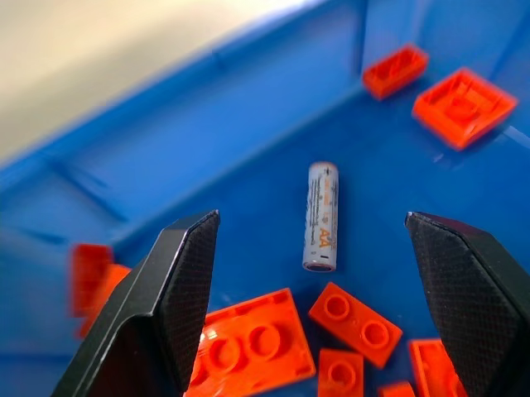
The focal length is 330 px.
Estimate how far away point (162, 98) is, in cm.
13.0
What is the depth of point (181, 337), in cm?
6.8
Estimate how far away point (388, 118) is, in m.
0.177
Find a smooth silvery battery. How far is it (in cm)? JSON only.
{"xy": [322, 216], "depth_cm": 14.5}
